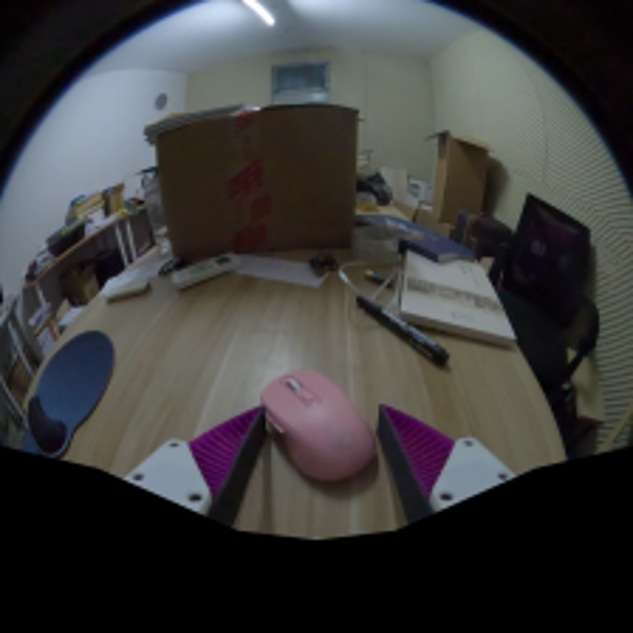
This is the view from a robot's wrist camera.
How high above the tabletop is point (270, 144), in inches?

9.0 inches

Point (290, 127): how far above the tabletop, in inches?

10.3 inches

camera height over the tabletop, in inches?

7.5 inches

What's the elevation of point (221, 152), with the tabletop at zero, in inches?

8.9 inches

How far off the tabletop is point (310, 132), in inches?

9.8 inches

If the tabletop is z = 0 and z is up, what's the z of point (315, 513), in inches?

0.0 inches

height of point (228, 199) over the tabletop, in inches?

4.9 inches

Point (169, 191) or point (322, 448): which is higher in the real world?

Point (169, 191)

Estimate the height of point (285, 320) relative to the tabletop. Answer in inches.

0.0 inches

